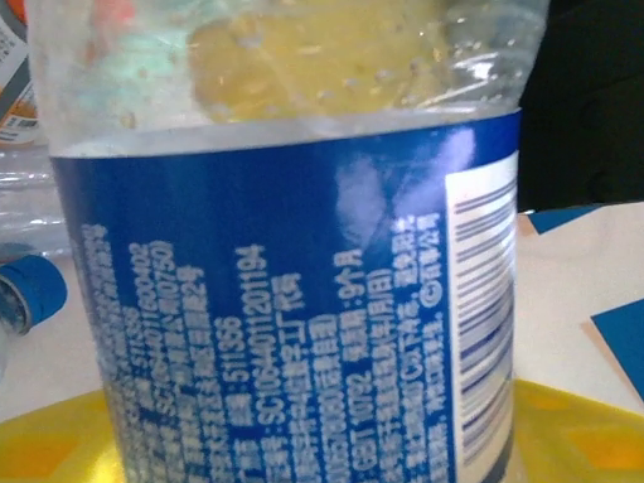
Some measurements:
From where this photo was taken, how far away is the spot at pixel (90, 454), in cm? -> 7 centimetres
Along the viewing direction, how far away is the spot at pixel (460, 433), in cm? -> 6 centimetres
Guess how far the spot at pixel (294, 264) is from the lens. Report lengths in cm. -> 5 centimetres
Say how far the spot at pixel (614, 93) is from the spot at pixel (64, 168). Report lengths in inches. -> 4 inches
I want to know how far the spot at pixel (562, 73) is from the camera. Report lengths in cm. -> 10 centimetres
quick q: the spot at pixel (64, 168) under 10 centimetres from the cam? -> Yes
